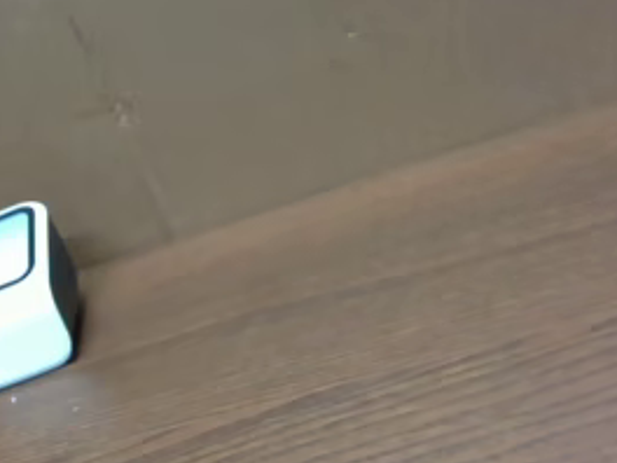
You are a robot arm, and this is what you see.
Input: Can you see whether the point at [312, 146] or the point at [22, 408] is farther from the camera?
Output: point at [312, 146]
Input: Tell me the depth offset from the point at [344, 361] to the point at [445, 26]. I need it in cm. No need to be exact. Digits only.
Output: 15
Input: closest to cam between the point at [104, 111] and the point at [534, 340]?
Output: point at [534, 340]
Input: Could you tell me how far apart the point at [534, 340] and the point at [312, 146] really are? I need it in cm. No need to be exact. Digits only.
Output: 27
Input: Straight-line distance, the point at [104, 111] to the point at [328, 344]? I need it in cm. No need to be exact. Digits only.
Output: 29
Input: camera to the point at [328, 344] distance pls
I need it in cm. No need to be exact. Digits only.
Output: 44
Input: I need the actual distance from the point at [344, 361] to the point at [445, 26], not the on-screen one. I need it in cm. No need to be exact. Digits only.
Output: 28
